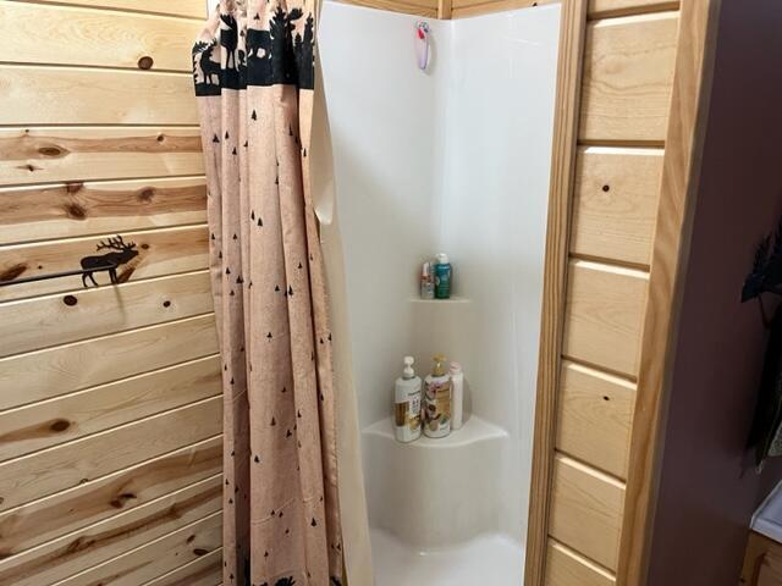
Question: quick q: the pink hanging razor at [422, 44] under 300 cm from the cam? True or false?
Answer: true

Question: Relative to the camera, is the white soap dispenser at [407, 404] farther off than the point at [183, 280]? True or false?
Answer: true

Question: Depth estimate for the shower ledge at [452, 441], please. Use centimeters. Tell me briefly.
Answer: The camera is separated from the shower ledge at [452, 441] by 222.2 cm.

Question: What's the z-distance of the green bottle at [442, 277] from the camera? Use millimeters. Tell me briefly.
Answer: The green bottle at [442, 277] has a depth from the camera of 2264 mm.

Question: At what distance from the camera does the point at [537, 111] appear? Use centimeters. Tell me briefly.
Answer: The camera sees the point at [537, 111] at a depth of 201.8 cm.

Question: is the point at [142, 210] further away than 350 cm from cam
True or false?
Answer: false

